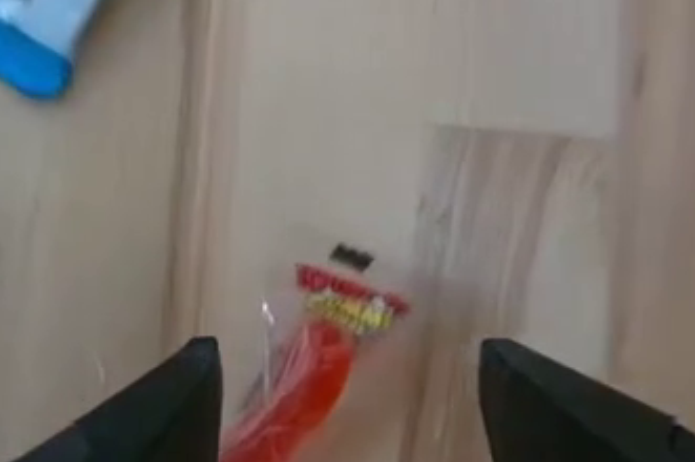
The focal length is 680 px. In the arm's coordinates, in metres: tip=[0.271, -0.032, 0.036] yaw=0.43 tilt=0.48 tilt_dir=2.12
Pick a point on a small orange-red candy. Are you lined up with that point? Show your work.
Small orange-red candy: at (286, 421)
Spot straight below the gripper: (350, 357)
Gap right in the image ≈ -0.014 m
Gap up in the image ≈ -0.014 m
Image right, in the arm's axes = (cos(yaw), sin(yaw)) = (cos(0.43), sin(0.43)) = (0.909, 0.417)
Image up, in the arm's axes = (-sin(yaw), cos(yaw)) = (-0.417, 0.909)
Move = gap right · image right + gap up · image up = -0.014 · (0.909, 0.417) + (-0.014) · (-0.417, 0.909) = (-0.007, -0.019) m
Goal = tip + move = (0.271, -0.032) + (-0.007, -0.019) = (0.264, -0.051) m
Distance to move = √((-0.007)² + (-0.019)²) = 0.02025 m
Lined up (within 0.02 m)? 0.02025 ≥ 0.02, so no
